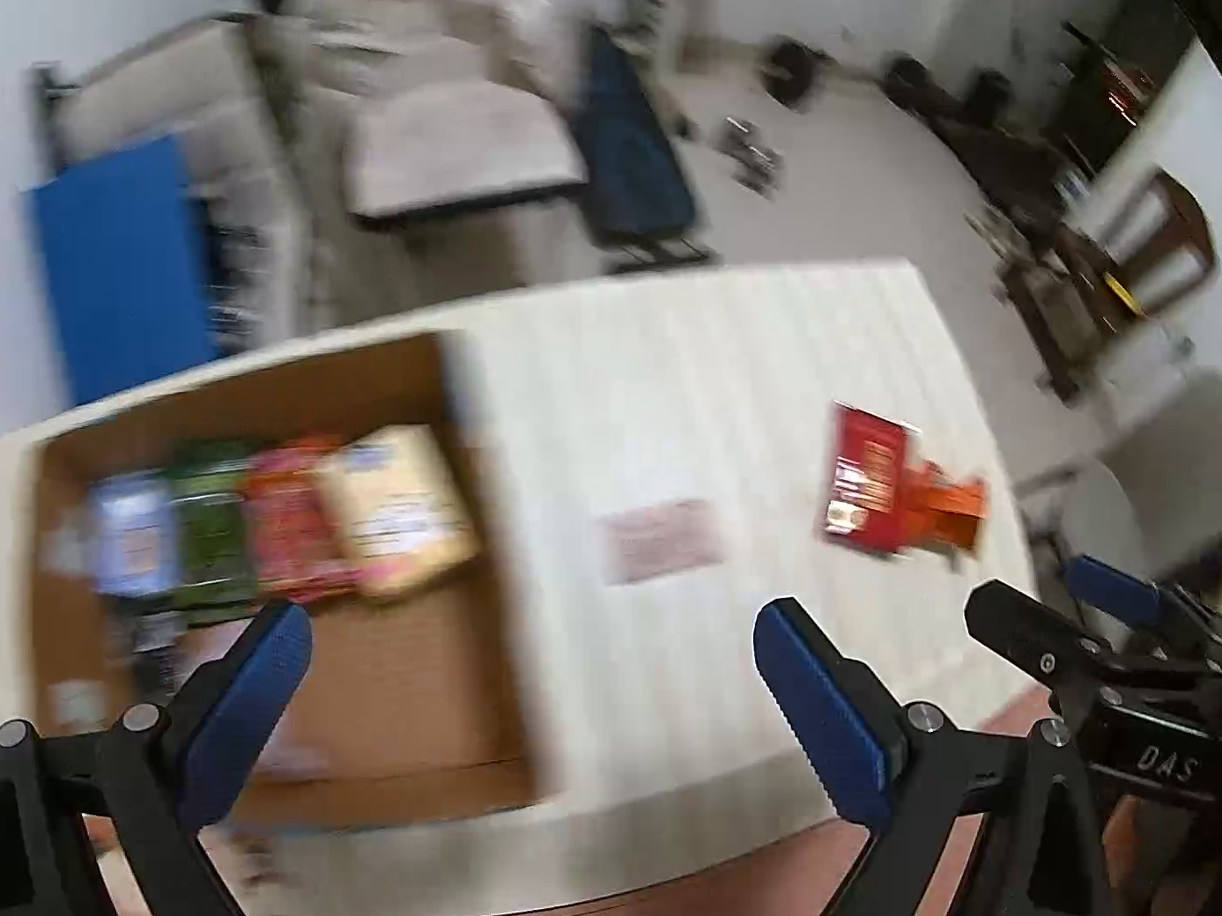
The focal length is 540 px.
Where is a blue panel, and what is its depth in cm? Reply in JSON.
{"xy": [122, 259], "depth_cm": 60.2}
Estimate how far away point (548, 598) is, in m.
0.342
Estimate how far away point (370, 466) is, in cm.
31.1
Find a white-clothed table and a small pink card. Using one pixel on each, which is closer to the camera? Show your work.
White-clothed table: at (703, 391), depth ≈ 39.4 cm
Small pink card: at (659, 541), depth ≈ 35.5 cm
Compare the depths: 35.5 < 39.4
Closer: small pink card
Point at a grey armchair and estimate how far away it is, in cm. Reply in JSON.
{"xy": [456, 144], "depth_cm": 88.2}
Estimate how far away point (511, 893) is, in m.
0.267
